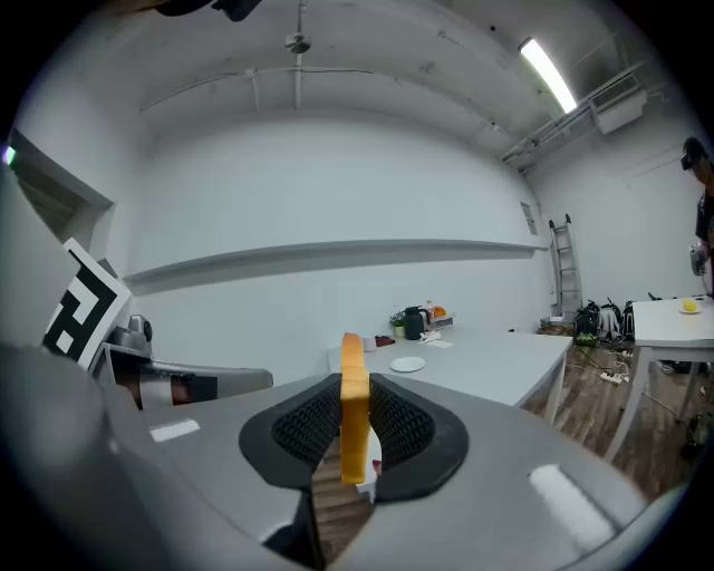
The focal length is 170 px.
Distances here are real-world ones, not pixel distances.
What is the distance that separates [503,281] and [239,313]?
8.747ft

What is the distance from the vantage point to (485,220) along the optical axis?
1504mm

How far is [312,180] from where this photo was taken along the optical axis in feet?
3.60

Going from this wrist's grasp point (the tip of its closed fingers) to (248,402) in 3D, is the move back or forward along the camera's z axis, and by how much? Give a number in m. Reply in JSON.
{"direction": "back", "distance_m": 0.043}

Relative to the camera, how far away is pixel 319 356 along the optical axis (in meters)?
1.12

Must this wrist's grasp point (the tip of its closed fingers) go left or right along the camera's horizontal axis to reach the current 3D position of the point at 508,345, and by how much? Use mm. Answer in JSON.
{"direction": "right", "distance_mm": 700}

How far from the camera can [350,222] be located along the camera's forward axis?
3.710 feet

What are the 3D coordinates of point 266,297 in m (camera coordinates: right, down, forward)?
(-0.632, 0.074, 1.081)

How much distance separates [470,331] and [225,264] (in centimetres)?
174.2

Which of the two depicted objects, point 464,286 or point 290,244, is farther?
point 464,286

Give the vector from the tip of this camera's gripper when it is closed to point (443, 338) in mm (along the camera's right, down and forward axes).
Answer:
(537, 269, 846)

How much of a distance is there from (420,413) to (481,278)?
1983 millimetres

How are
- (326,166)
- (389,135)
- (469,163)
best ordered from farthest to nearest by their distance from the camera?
(469,163) → (389,135) → (326,166)

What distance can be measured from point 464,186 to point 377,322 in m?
1.71

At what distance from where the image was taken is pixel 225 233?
923 millimetres

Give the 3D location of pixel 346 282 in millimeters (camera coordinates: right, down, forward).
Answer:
(-82, -27, 1226)

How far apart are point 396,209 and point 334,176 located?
0.54 metres

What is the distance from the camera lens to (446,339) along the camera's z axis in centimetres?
92.0

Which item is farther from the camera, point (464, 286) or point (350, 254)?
point (464, 286)

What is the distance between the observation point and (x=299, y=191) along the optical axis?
1066 mm

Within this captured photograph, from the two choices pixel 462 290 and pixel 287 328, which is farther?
pixel 462 290

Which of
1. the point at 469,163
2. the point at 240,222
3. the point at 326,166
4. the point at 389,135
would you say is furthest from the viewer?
the point at 469,163

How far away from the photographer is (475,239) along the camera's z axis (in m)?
1.41

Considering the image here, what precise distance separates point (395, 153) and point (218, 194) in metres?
1.54

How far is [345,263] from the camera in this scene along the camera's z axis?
4.077 feet

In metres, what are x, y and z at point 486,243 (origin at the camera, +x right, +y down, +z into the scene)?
(1.381, -0.458, 1.515)

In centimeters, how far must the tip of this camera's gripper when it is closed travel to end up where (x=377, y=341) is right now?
105.3
